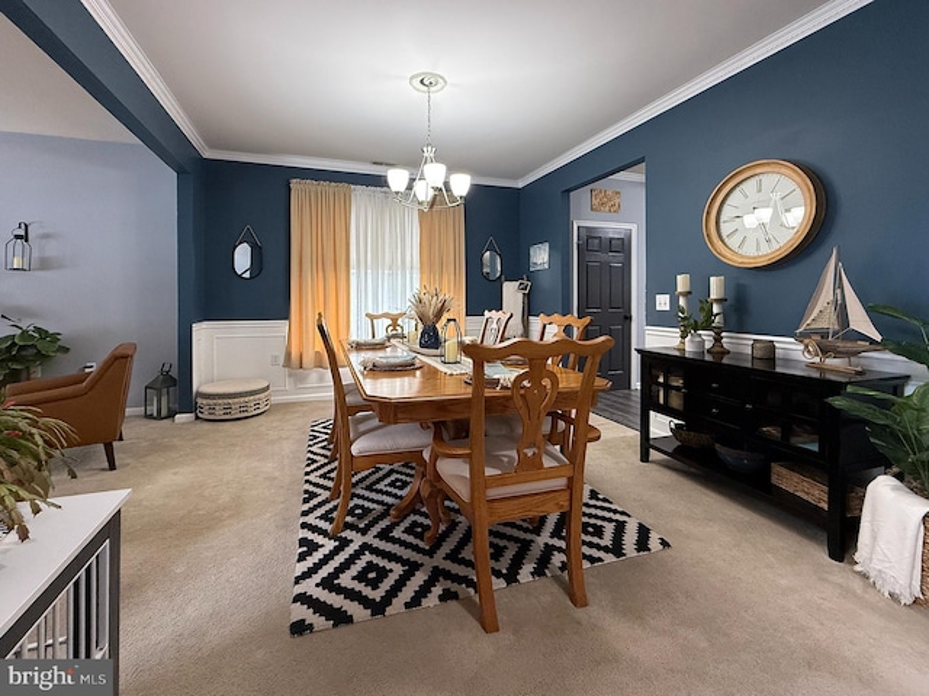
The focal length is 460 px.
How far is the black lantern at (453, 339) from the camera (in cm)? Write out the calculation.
Opposite edges: (451, 317), (452, 363)
Real size: about 25.9 cm
Size in the image = sqrt((452 - 451)^2 + (363 - 317)^2) = 46 px
Depth = focal length * real size / size in the image = 460 * 25.9 / 46 = 259.0 cm
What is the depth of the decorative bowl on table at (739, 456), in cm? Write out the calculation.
Opposite edges: (714, 450), (765, 462)
Real size: about 28.8 cm
Size in the image = sqrt((765 - 714)^2 + (462 - 450)^2) = 52 px
Depth = focal length * real size / size in the image = 460 * 28.8 / 52 = 254.8 cm
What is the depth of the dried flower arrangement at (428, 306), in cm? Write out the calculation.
Opposite edges: (409, 302), (452, 302)
Real size: about 27.8 cm
Size in the image = 452 - 409 = 43 px
Depth = focal length * real size / size in the image = 460 * 27.8 / 43 = 297.4 cm
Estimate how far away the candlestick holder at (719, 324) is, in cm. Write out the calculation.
Opposite edges: (715, 298), (718, 356)
Real size: about 35.5 cm
Size in the image = sqrt((718 - 715)^2 + (356 - 298)^2) = 58 px
Depth = focal length * real size / size in the image = 460 * 35.5 / 58 = 281.6 cm
